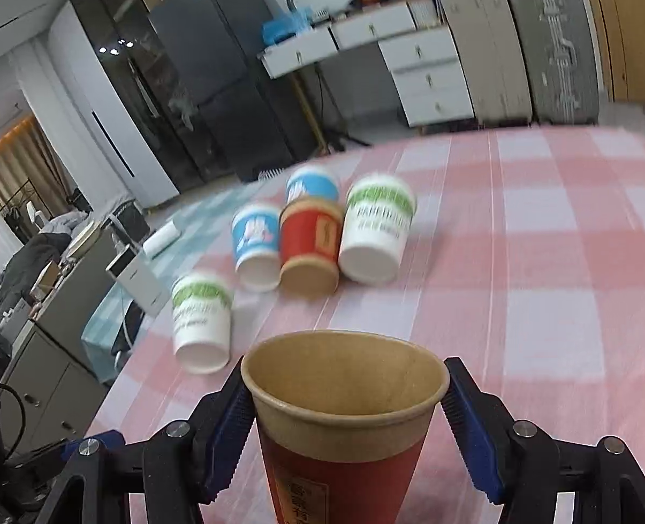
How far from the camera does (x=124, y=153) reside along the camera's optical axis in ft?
8.332

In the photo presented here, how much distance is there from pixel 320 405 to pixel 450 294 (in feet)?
0.545

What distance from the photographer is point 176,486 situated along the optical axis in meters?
0.055

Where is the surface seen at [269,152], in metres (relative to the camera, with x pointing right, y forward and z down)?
(-0.340, 1.978, -0.692)

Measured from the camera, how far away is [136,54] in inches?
71.64

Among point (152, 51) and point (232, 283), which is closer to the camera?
point (232, 283)

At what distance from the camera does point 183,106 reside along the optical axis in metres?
2.067

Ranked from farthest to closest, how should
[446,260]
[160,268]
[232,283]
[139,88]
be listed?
[139,88]
[160,268]
[232,283]
[446,260]

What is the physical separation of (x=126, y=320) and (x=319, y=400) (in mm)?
711

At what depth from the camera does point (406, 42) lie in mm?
1251

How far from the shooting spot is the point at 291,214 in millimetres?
330

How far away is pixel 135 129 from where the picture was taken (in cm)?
231.4

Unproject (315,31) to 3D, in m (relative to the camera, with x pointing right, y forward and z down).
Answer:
(-0.063, 1.336, -1.141)

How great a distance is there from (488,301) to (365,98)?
2.092 meters

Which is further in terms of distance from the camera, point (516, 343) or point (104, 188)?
point (104, 188)

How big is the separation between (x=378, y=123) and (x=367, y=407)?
7.120ft

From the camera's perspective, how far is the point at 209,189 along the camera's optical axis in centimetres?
241.2

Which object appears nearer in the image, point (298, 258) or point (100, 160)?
point (298, 258)

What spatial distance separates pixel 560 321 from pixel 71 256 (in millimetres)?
1318

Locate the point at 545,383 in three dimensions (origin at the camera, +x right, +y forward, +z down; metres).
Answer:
(0.141, 0.163, 0.076)

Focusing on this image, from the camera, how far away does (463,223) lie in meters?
0.311

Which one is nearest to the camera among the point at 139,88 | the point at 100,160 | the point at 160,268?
the point at 160,268

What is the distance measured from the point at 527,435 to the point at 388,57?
1.656 m
